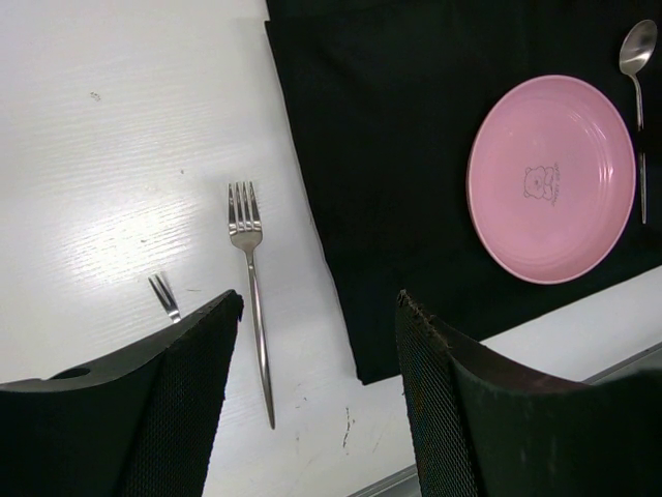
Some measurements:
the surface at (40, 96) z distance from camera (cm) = 29.7
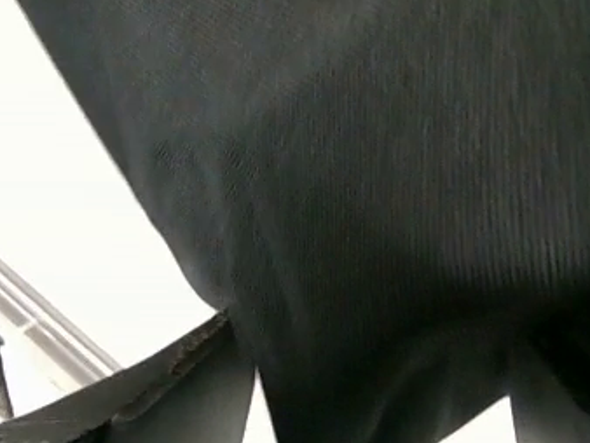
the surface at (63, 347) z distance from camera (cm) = 39.7
